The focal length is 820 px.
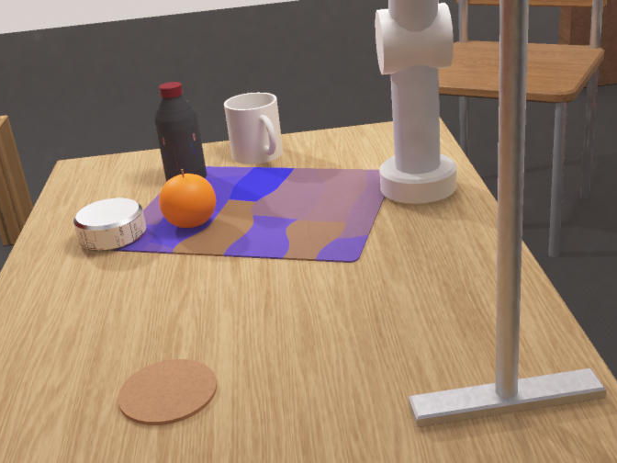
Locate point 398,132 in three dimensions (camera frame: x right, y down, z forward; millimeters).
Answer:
(111, -123, 1018)

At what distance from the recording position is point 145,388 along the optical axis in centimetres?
74.7

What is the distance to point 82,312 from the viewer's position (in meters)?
0.88

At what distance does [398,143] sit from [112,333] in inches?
16.60

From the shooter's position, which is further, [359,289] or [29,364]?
[359,289]

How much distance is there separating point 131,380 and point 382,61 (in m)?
0.47

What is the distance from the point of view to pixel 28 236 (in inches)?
41.78

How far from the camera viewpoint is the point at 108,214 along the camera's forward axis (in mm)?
1008

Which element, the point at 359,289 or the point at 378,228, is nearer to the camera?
the point at 359,289

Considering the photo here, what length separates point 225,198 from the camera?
1101 millimetres

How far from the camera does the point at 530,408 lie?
2.212ft

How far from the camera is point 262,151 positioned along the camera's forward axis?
119.8 cm

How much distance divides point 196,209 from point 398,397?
399 millimetres

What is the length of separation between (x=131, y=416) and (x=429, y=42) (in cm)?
53.1

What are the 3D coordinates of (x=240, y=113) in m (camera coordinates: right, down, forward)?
(-0.098, -0.169, 1.172)

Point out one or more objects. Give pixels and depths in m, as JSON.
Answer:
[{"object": "can", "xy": [109, 224], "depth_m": 0.983}, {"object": "bottle", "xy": [178, 133], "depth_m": 1.118}, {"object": "mug", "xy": [253, 128], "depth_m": 1.180}, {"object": "coaster", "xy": [167, 391], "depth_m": 0.739}]

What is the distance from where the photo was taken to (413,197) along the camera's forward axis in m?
1.02
